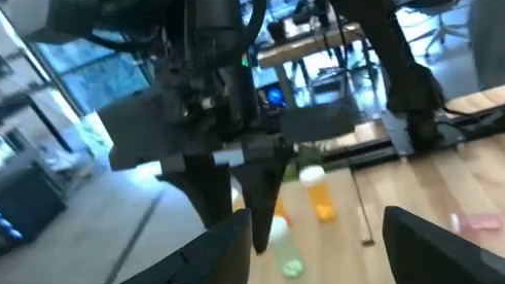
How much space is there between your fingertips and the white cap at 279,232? Approx. 19.1 cm
